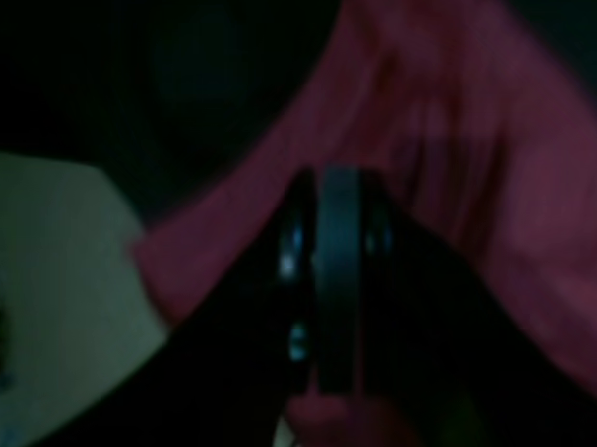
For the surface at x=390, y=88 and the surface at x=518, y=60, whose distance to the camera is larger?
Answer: surface at x=390, y=88
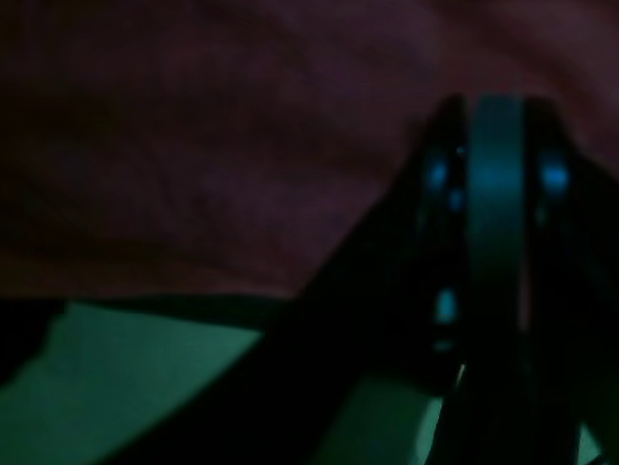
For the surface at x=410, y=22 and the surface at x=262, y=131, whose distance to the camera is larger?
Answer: surface at x=262, y=131
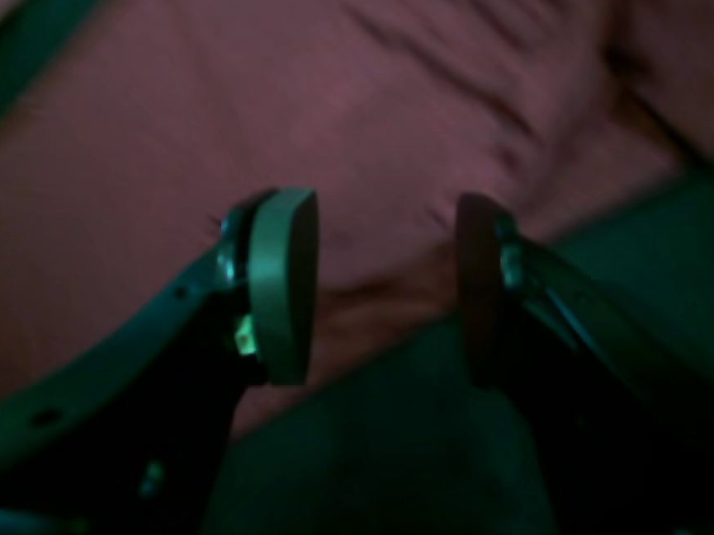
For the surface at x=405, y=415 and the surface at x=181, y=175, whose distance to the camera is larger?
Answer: surface at x=181, y=175
